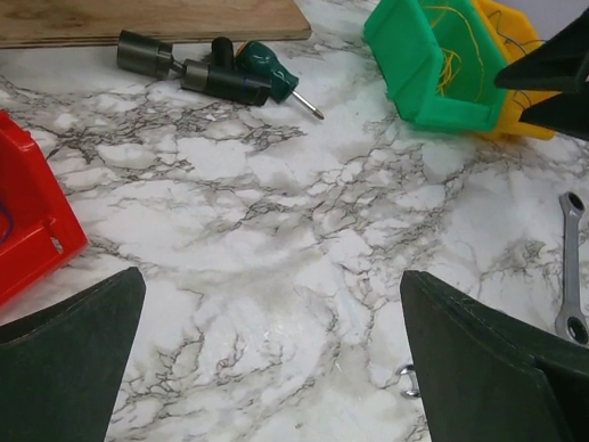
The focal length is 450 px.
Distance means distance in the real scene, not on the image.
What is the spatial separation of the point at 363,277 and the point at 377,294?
1.8 cm

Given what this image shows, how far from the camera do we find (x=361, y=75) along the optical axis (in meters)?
0.508

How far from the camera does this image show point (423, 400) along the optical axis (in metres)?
0.128

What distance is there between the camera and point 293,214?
365 mm

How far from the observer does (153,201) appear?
1.037 feet

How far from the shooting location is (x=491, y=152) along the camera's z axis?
1.811 feet

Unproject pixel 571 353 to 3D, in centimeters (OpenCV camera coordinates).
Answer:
(5.0, 2.4, 7.9)

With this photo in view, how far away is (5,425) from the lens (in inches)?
2.96

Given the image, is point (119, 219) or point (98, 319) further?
point (119, 219)

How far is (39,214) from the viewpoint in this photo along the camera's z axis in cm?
24.0

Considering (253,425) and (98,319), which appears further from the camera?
(253,425)

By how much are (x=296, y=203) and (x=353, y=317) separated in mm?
104

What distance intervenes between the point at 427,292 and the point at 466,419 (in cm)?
3.6

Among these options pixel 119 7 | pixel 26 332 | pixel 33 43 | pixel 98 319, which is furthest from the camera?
pixel 119 7

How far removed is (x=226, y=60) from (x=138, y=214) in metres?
0.167

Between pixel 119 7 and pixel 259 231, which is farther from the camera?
pixel 119 7

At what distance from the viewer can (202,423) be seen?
0.259 m

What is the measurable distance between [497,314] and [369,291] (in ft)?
0.858

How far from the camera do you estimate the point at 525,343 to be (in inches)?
3.34

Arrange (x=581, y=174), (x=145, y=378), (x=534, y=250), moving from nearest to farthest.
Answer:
(x=145, y=378), (x=534, y=250), (x=581, y=174)

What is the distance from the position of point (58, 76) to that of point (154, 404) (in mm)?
247

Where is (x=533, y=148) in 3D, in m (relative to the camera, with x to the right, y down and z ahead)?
(0.326, -0.098, 0.605)

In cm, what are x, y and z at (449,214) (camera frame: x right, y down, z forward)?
(15.8, -0.6, 45.5)
